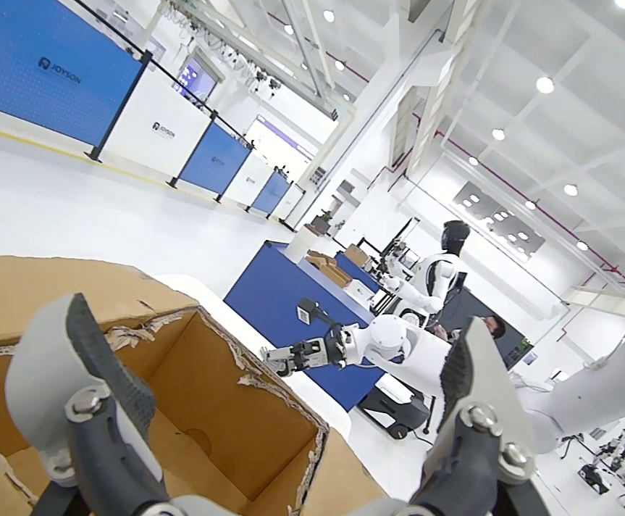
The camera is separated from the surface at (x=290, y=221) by 7.16 m.
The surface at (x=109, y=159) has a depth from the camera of 3.73 m.
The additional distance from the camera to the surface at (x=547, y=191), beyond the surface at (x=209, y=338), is 7.18 m.
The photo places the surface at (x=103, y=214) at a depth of 2.50 m.
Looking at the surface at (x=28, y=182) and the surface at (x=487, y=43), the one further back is the surface at (x=487, y=43).
